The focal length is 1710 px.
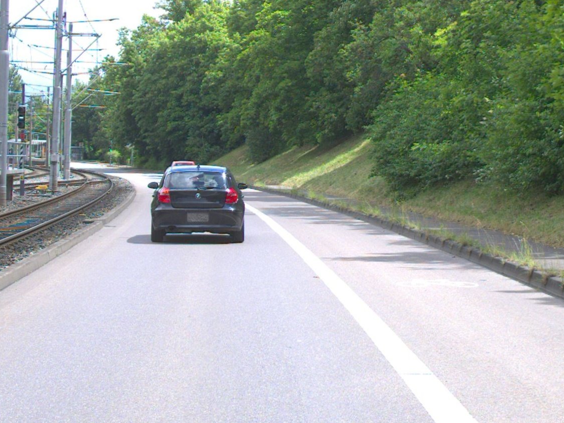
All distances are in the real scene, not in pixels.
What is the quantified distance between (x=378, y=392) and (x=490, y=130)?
30.4 m

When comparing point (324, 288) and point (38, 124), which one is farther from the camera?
point (38, 124)

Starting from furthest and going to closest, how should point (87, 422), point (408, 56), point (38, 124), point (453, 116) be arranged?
point (38, 124), point (408, 56), point (453, 116), point (87, 422)

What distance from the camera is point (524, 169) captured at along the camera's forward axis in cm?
3691

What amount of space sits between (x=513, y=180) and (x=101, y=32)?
4544 cm

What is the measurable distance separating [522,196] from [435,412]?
26460mm

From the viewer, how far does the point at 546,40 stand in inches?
1431

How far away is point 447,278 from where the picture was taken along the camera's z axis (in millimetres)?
22333

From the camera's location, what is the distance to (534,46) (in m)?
36.6

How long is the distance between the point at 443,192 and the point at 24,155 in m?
14.9

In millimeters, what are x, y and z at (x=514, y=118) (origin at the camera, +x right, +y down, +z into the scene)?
(4824, -1909, 35581)

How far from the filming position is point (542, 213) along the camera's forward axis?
109 ft

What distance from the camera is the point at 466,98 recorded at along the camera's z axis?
41.3 meters

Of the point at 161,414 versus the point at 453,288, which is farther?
the point at 453,288

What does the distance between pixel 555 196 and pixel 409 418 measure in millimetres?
24455

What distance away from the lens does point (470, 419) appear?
10.2 m

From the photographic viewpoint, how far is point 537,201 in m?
34.3

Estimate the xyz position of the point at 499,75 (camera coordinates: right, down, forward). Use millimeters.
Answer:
(5129, -3180, 40294)

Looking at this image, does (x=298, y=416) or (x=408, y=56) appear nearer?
(x=298, y=416)

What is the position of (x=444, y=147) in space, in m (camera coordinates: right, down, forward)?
(3.97, -1.54, 41.76)

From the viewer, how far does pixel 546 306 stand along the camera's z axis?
18205mm

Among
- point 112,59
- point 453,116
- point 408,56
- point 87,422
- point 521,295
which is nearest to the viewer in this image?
point 87,422

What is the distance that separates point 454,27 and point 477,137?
320cm
